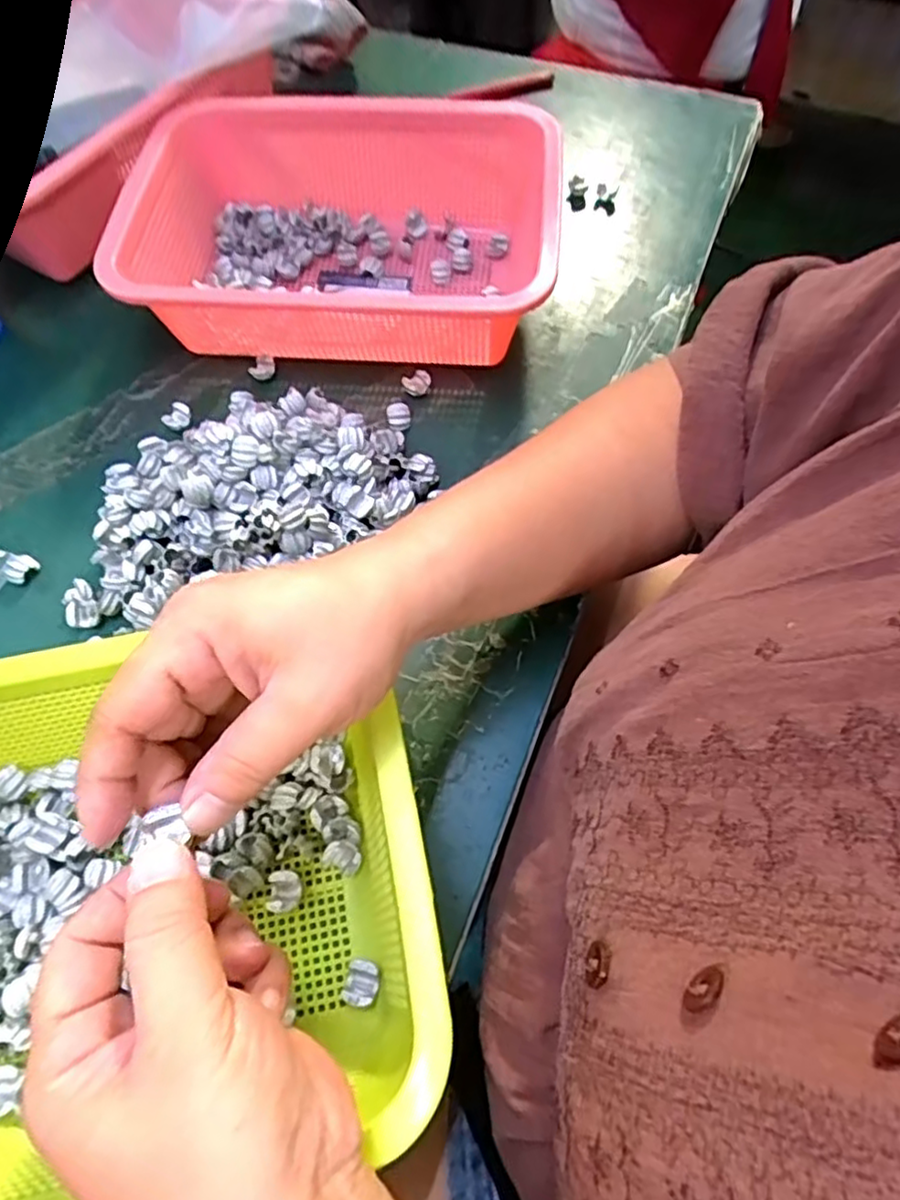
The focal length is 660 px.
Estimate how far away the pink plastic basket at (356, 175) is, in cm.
43.6
